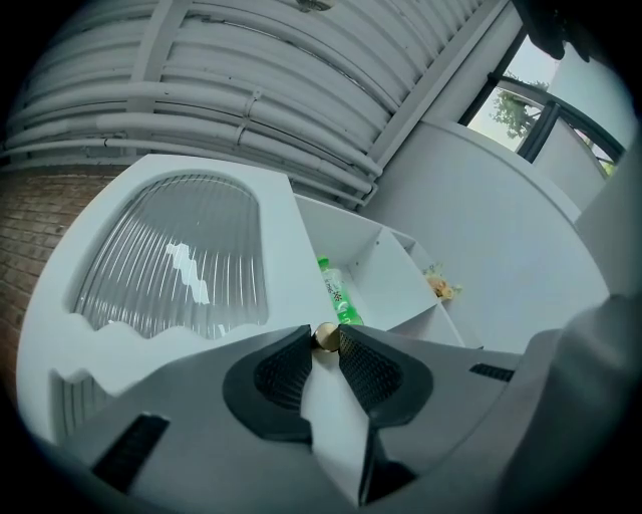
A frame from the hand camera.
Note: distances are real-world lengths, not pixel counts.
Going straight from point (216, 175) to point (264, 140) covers 0.734 meters.
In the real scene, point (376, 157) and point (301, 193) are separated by 0.776 meters, point to point.
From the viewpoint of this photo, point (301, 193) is 1.119 meters away.
